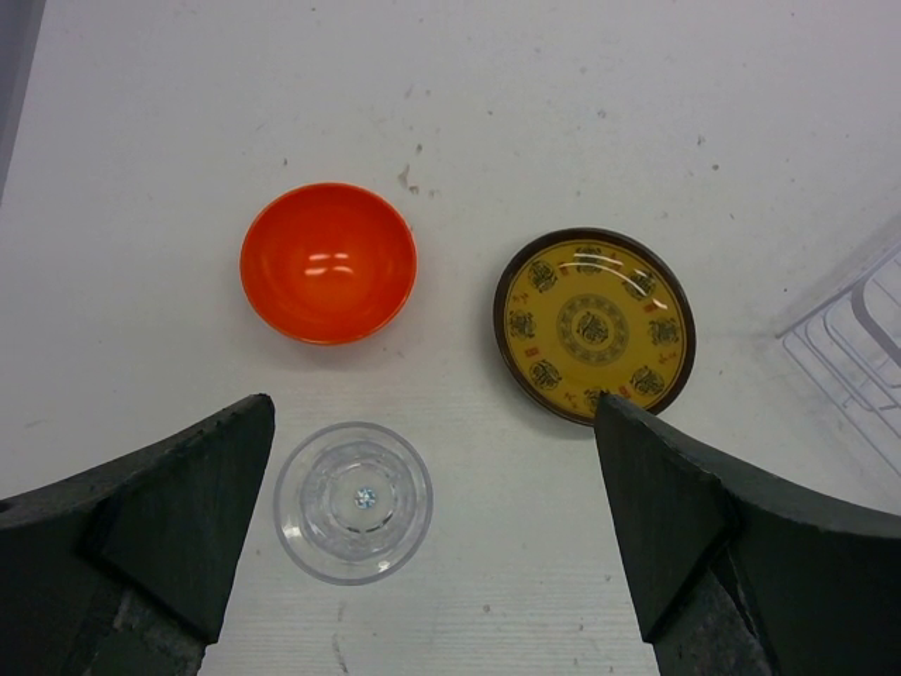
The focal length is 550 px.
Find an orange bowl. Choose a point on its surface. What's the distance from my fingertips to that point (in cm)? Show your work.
Where the fingertips would meet: pixel (429, 433), depth ~ 14.8 cm
Orange bowl: pixel (330, 249), depth ~ 38.4 cm
Ahead = object depth - fingertip depth = 38.4 - 14.8 = 23.6 cm
Right of the fingertips ~ -8.2 cm
Down from the fingertips ~ -8.9 cm
Total distance = sqrt(ahead**2 + right**2 + down**2) = sqrt(23.6**2 + (-8.2)**2 + (-8.9)**2) = 26.5 cm
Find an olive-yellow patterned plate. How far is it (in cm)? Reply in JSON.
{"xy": [593, 313], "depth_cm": 40.8}
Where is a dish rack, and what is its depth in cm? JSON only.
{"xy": [846, 341], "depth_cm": 44.0}
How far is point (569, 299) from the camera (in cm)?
40.8
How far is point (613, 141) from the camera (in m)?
0.47
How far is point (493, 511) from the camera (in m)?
0.38
